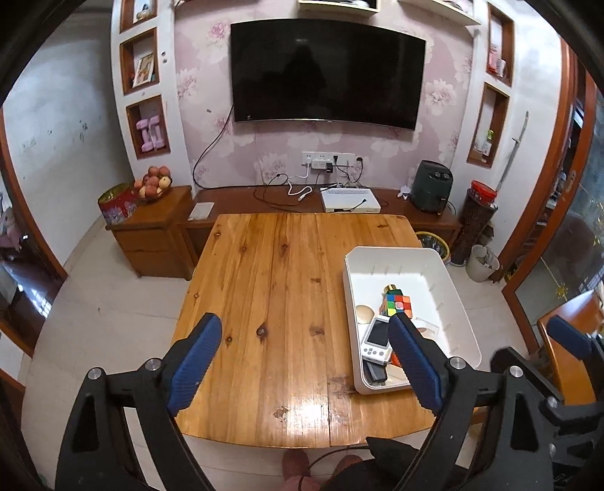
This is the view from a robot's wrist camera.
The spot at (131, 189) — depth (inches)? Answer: About 42.9 in from the camera.
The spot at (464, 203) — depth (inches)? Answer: About 50.3 in from the camera.
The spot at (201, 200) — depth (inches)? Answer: About 54.3 in from the camera.
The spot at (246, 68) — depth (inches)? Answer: About 36.0 in from the camera.
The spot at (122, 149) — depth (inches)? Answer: About 75.0 in from the camera.
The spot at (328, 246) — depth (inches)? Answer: About 25.4 in from the camera.
